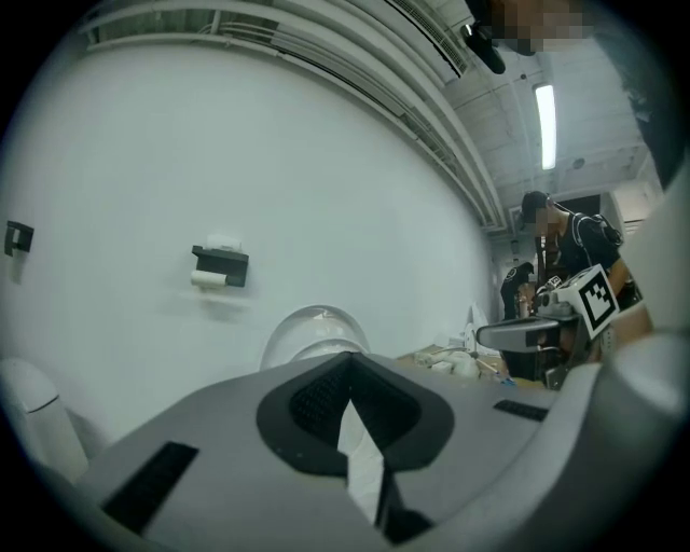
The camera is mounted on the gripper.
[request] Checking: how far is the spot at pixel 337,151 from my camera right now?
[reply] Approx. 782 mm
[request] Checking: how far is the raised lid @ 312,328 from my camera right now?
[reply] Approx. 439 mm
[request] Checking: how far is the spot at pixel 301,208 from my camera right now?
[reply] Approx. 645 mm
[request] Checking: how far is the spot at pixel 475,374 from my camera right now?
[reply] Approx. 553 mm
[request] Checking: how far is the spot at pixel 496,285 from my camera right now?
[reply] Approx. 2951 mm
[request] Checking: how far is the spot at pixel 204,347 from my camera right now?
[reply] Approx. 407 mm
